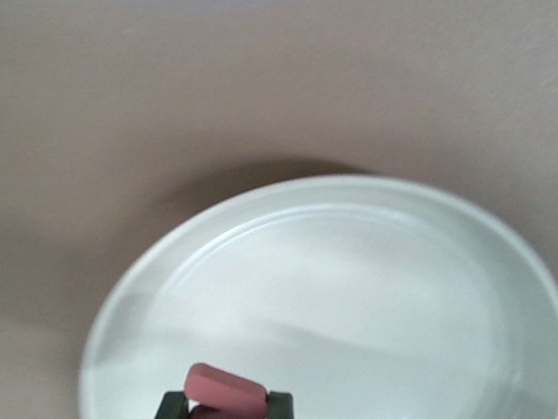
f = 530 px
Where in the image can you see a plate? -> (x=370, y=300)
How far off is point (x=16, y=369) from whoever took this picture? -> I'd estimate 0.225 m.
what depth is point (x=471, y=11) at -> 0.189 m or so.
